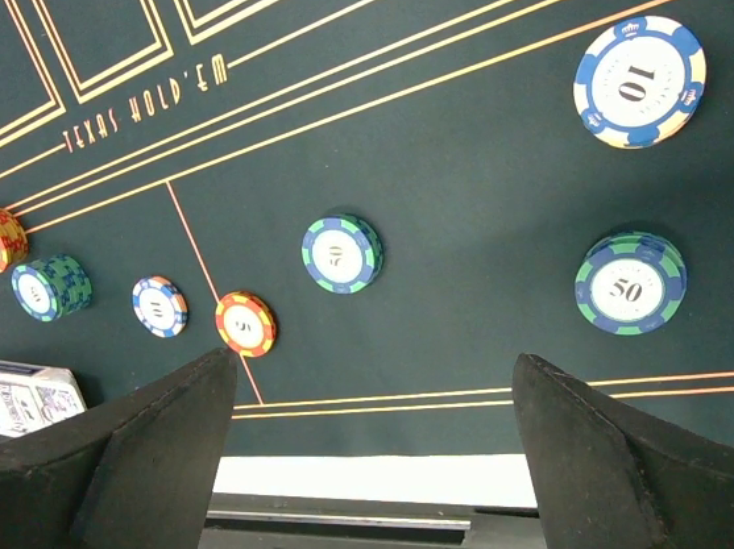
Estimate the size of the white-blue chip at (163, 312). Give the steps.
Physical size ~ 4.0 cm
Endpoints: (142, 280), (178, 333)
Size in the image = sqrt((178 - 142)**2 + (333 - 280)**2) = 64 px
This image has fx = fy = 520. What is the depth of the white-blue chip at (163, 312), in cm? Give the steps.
Depth = focal length * physical size / size in the image = 520 * 4.0 / 64 = 32.5 cm
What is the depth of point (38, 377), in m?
0.39
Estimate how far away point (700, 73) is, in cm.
16.4
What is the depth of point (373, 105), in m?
0.23
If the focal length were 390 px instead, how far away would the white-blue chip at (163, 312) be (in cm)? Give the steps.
Depth = focal length * physical size / size in the image = 390 * 4.0 / 64 = 24.4 cm
